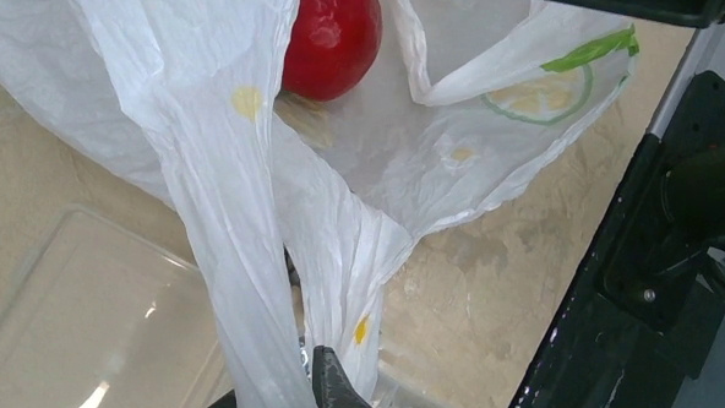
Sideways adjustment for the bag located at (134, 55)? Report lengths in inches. Left 1.6 inches.
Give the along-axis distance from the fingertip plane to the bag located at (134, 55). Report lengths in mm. 43 millimetres.
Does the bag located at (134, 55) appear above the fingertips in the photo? Yes.
